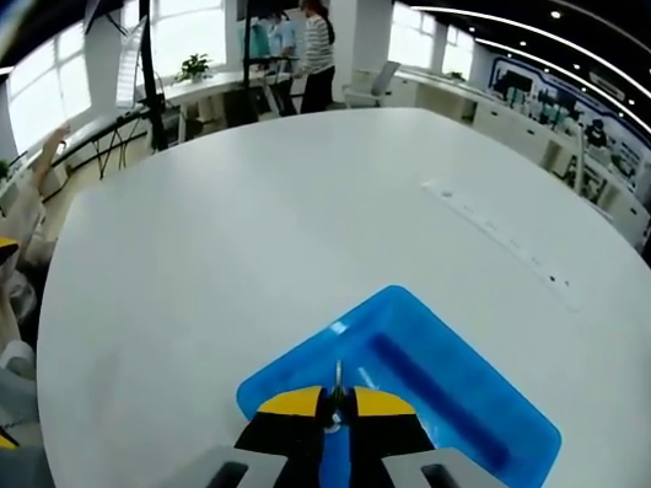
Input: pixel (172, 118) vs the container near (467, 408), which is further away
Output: Pixel (172, 118) is further away.
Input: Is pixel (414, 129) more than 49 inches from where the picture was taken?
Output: nope
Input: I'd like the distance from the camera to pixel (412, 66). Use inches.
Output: About 168.8 inches from the camera.
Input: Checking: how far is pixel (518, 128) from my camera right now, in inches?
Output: It's 65.2 inches away.
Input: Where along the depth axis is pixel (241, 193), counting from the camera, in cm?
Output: It's 34.2 centimetres away.
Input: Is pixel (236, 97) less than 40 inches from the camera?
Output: nope
